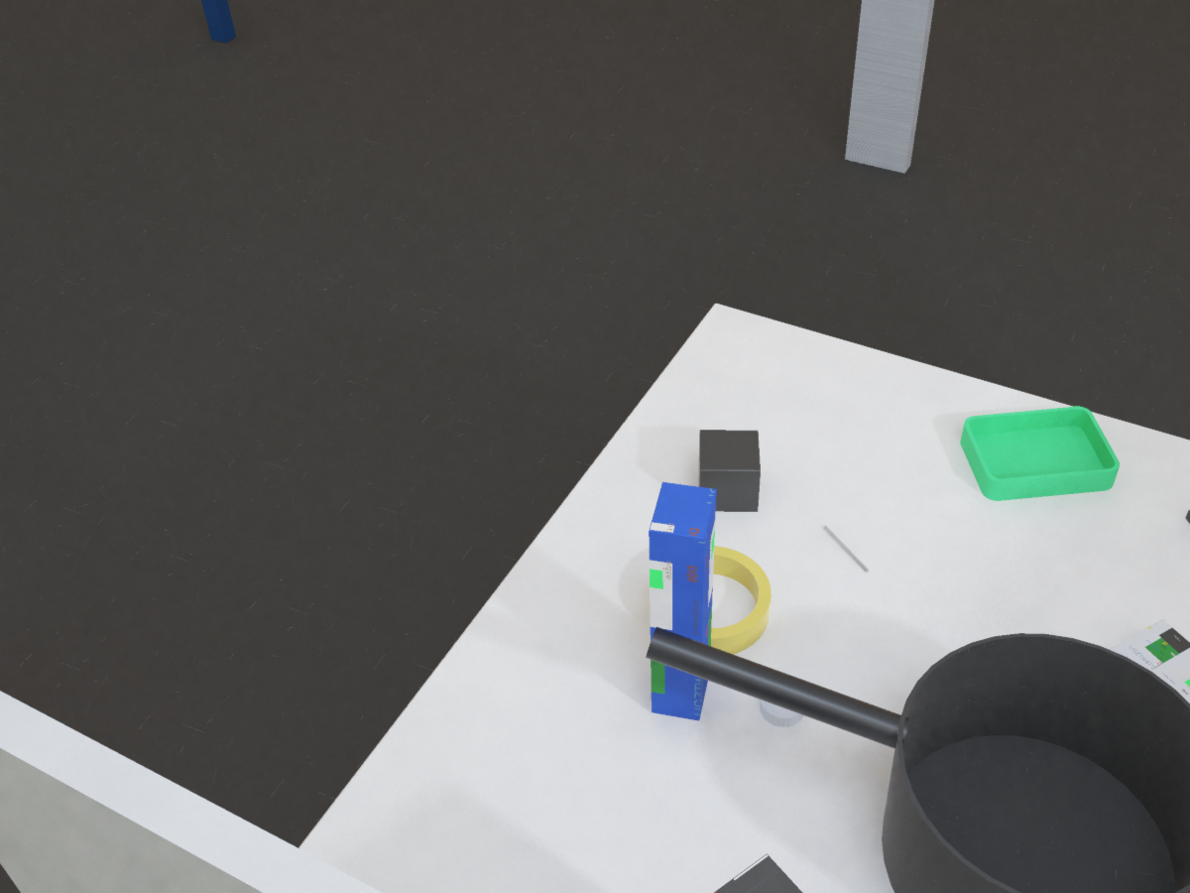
Q1. Tell which is farther away: the cube at (731, 467) or the box at (681, 588).
A1. I think the cube.

Q2. the depth at the tray at (1038, 453)?
A2. Around 115.9 cm.

Q3. Let me check the distance from the cube at (731, 467) to the box at (681, 588).
A3. Roughly 24.1 cm.

Q4. depth from camera for point (987, 877)
A4. Approximately 75.0 cm.

